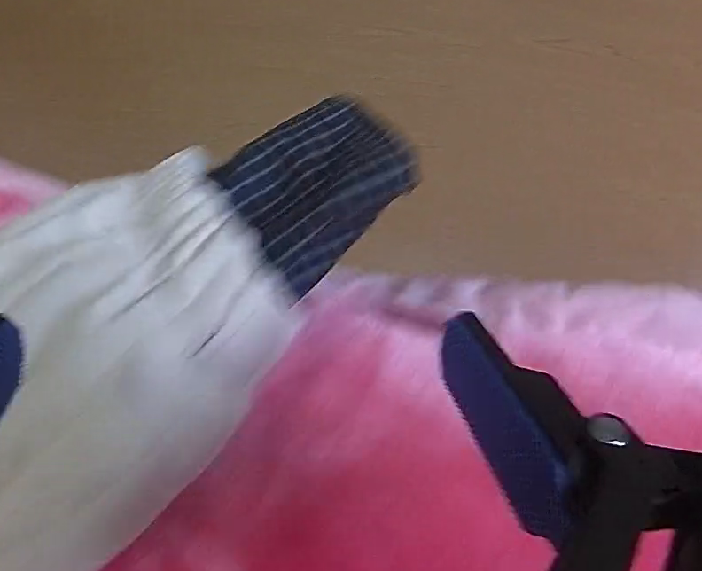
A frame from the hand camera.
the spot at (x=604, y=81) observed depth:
65.8cm
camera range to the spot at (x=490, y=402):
9.9cm
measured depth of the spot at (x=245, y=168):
15.8cm
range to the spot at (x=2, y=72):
99.4cm
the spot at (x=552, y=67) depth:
68.1cm
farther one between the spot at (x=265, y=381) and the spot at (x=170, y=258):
the spot at (x=265, y=381)
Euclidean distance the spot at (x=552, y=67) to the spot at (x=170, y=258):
68.8cm
